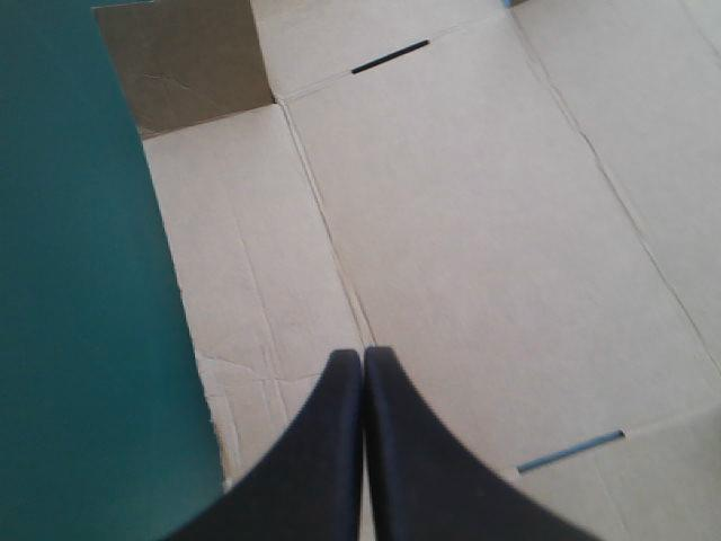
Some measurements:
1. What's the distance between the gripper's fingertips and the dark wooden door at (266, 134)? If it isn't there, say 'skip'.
skip
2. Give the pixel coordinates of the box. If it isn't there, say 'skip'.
(474, 224)
